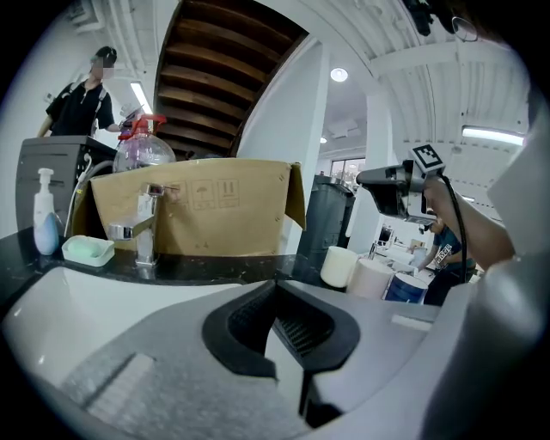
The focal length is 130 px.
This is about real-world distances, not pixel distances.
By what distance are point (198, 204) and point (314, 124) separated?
2.683 ft

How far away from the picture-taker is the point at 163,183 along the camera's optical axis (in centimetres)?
23.2

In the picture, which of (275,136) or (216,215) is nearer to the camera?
(216,215)

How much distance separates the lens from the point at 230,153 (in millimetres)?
1968

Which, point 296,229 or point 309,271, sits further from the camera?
point 296,229

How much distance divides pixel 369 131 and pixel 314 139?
101.5cm

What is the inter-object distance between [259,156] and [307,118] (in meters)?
0.690

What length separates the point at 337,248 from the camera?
1.124 feet

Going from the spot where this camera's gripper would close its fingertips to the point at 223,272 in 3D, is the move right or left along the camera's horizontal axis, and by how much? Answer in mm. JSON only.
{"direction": "left", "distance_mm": 126}

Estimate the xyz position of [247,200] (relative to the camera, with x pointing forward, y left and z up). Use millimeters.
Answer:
(327, 68, 46)

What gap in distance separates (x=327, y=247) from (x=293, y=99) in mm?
1327

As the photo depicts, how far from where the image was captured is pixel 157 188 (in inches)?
7.89

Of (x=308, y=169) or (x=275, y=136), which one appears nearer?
(x=308, y=169)

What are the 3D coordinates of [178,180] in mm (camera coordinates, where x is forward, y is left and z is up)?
(243, 213, 86)

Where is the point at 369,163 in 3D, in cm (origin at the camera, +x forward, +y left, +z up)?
(111.1, -97.7, 57.0)

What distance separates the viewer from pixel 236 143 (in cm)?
192.8

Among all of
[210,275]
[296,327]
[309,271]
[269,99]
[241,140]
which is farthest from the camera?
[241,140]

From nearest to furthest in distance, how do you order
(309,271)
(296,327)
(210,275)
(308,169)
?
(296,327) → (210,275) → (309,271) → (308,169)

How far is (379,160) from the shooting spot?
3.351ft

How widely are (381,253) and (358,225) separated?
1.176ft

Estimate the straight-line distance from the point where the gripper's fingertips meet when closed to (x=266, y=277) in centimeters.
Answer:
21.4

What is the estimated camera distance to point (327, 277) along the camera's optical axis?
309mm

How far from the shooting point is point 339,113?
2529 millimetres

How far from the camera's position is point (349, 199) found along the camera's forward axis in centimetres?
127.2

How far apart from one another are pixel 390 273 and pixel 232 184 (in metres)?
0.401

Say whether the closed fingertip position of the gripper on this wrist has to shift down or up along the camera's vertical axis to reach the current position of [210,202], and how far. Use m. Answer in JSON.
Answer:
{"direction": "up", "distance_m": 0.092}

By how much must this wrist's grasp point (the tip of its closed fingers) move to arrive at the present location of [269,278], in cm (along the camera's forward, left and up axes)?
(18.5, 2.0, -9.2)
